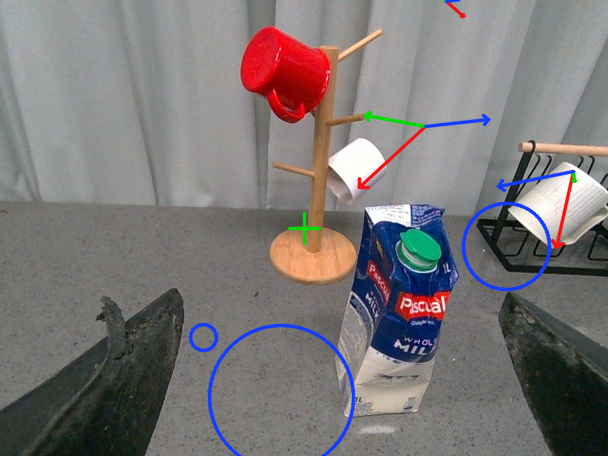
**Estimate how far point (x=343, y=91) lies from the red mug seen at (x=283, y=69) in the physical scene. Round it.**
about 23 centimetres

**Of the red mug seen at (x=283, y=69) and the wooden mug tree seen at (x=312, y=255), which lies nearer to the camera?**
the red mug

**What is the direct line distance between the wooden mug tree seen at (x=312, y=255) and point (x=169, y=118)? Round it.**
about 31 centimetres

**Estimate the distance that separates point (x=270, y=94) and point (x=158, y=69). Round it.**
about 27 centimetres

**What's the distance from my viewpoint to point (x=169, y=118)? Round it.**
about 60 centimetres

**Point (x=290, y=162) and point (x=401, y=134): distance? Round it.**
about 18 centimetres

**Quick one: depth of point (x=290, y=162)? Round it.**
about 62 centimetres

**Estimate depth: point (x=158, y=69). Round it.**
about 56 centimetres

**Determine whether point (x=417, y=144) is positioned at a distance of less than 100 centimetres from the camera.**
yes

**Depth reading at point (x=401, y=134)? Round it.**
about 61 centimetres

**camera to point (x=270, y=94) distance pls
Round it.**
about 38 centimetres

